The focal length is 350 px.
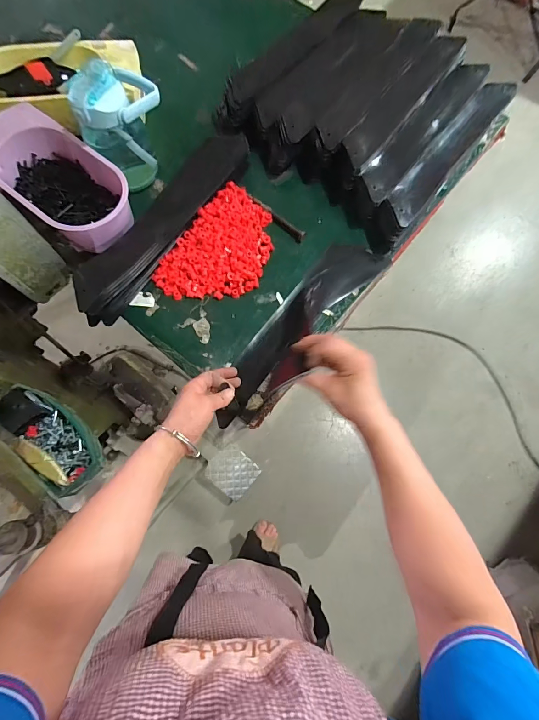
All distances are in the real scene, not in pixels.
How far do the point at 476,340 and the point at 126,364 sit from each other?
1412 millimetres

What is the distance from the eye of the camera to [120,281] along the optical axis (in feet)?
1.773

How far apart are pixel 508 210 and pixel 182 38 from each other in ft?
4.755

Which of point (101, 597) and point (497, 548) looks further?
point (497, 548)

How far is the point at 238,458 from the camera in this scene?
1.187 meters

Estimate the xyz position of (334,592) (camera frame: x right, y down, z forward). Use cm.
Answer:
(21.7, 78.2, 117.3)

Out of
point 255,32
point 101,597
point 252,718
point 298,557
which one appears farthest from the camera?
point 298,557

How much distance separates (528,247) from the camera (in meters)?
1.527

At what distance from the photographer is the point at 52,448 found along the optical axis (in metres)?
0.522

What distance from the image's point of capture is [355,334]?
1.400 m

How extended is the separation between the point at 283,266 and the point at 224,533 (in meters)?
0.975

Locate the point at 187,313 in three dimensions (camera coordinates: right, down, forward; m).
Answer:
(-0.141, -0.079, 0.595)

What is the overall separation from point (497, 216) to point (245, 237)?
1.462 metres

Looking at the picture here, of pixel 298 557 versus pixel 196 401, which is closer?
pixel 196 401

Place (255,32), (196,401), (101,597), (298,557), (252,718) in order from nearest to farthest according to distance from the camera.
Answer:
(252,718) < (101,597) < (196,401) < (255,32) < (298,557)

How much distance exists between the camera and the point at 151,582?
570 mm

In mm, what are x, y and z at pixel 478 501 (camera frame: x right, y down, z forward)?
(767, 519, 1282)

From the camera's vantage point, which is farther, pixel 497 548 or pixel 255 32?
pixel 497 548

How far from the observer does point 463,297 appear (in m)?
1.477

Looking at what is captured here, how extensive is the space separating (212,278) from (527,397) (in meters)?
1.377

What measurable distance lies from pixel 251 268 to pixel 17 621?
525 millimetres

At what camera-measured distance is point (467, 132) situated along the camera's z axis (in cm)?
64.2

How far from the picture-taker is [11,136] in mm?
595
